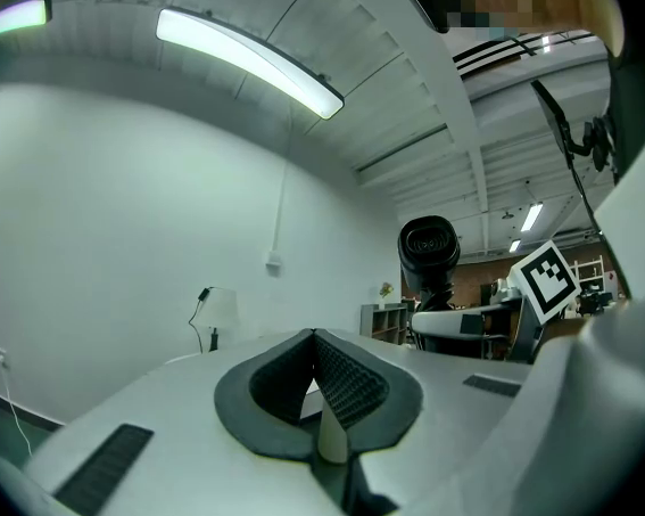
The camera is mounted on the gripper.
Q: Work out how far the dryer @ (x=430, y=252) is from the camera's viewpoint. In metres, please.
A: The dryer @ (x=430, y=252) sits about 0.164 metres away.
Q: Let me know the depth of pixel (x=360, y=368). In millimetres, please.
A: I'd say 73 millimetres.
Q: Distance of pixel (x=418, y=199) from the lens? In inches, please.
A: Maybe 100.2 inches.
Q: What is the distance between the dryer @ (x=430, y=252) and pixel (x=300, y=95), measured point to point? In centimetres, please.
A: About 115.1 centimetres, straight-line.
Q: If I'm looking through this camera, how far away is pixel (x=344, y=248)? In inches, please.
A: Around 64.7 inches.
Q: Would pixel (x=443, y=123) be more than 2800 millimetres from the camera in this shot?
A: no
